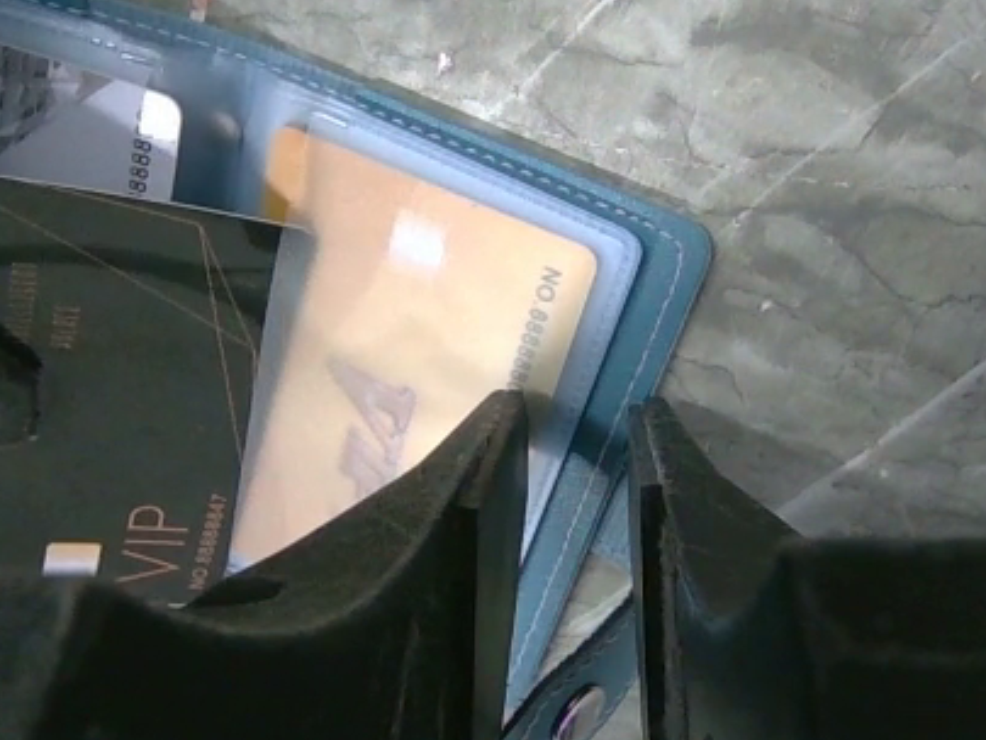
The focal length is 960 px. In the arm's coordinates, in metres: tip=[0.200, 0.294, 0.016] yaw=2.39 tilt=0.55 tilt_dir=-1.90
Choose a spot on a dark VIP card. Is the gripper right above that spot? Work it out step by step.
Dark VIP card: at (139, 298)
Where the gripper would land: (594, 405)
Gap right in the picture: about -0.070 m
Gap up in the picture: about 0.016 m
Picture right, in the arm's axes = (cos(yaw), sin(yaw)) = (cos(2.39), sin(2.39)) = (-0.731, 0.683)
Picture up, in the arm's axes = (-sin(yaw), cos(yaw)) = (-0.683, -0.731)
Move = gap right * picture right + gap up * picture up = -0.070 * (-0.731, 0.683) + 0.016 * (-0.683, -0.731) = (0.040, -0.060) m
New position = tip + move = (0.200, 0.294) + (0.040, -0.060) = (0.240, 0.234) m
Length of the move = sqrt(0.040^2 + (-0.060)^2) = 0.072 m
Lined up (within 0.02 m)? 0.072 >= 0.02, so no
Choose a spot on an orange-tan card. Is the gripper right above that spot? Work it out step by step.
Orange-tan card: at (441, 303)
Where the gripper would land: (594, 405)
Gap right in the picture: about -0.024 m
Gap up in the picture: about 0.015 m
Picture right, in the arm's axes = (cos(yaw), sin(yaw)) = (cos(2.39), sin(2.39)) = (-0.731, 0.683)
Picture up, in the arm's axes = (-sin(yaw), cos(yaw)) = (-0.683, -0.731)
Move = gap right * picture right + gap up * picture up = -0.024 * (-0.731, 0.683) + 0.015 * (-0.683, -0.731) = (0.007, -0.027) m
New position = tip + move = (0.200, 0.294) + (0.007, -0.027) = (0.207, 0.267) m
Length of the move = sqrt(0.007^2 + (-0.027)^2) = 0.028 m
Lined up (within 0.02 m)? 0.028 >= 0.02, so no
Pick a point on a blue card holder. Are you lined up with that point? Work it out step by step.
Blue card holder: at (237, 86)
Where the gripper would land: (594, 405)
Gap right in the picture: about -0.055 m
Gap up in the picture: about 0.047 m
Picture right, in the arm's axes = (cos(yaw), sin(yaw)) = (cos(2.39), sin(2.39)) = (-0.731, 0.683)
Picture up, in the arm's axes = (-sin(yaw), cos(yaw)) = (-0.683, -0.731)
Move = gap right * picture right + gap up * picture up = -0.055 * (-0.731, 0.683) + 0.047 * (-0.683, -0.731) = (0.008, -0.072) m
New position = tip + move = (0.200, 0.294) + (0.008, -0.072) = (0.208, 0.222) m
Length of the move = sqrt(0.008^2 + (-0.072)^2) = 0.072 m
Lined up (within 0.02 m)? 0.072 >= 0.02, so no
